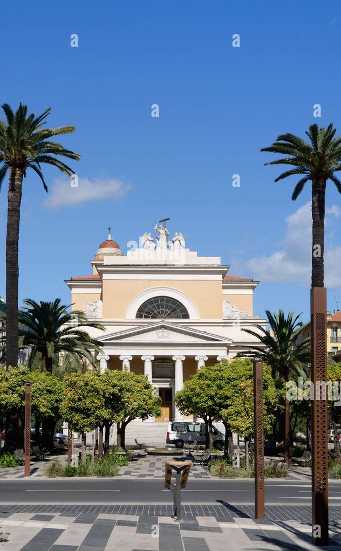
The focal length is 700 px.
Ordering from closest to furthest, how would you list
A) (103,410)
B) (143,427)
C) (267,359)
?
(103,410), (267,359), (143,427)

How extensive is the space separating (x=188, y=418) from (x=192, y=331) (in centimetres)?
800

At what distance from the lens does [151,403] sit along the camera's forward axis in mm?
39850

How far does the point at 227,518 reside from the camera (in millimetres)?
17070

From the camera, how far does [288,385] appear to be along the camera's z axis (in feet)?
123

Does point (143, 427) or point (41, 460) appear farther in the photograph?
point (143, 427)

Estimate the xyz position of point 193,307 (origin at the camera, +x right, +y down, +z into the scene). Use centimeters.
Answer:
(239, 322, 7156)

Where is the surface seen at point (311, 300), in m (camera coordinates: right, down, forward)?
(2.75, 0.48, 13.76)

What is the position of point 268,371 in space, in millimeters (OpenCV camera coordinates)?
(5366, 5253, 38580)

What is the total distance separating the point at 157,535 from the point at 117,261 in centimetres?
5975

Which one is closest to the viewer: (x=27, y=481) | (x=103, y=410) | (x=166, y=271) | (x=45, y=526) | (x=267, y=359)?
(x=45, y=526)

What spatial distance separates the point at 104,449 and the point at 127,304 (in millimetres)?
36366

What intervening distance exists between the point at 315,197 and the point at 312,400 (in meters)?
24.0

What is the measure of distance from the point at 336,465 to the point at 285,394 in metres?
6.19

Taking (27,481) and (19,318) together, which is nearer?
(27,481)

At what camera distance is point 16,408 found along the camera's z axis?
3350cm

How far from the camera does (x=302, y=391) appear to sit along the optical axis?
3746cm

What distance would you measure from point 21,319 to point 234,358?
1346 centimetres

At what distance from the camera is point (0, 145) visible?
117 ft

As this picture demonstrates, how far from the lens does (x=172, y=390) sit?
2628 inches

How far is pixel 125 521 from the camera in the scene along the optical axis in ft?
51.7

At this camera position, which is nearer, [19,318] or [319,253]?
[319,253]

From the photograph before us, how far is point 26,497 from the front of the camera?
21.7m
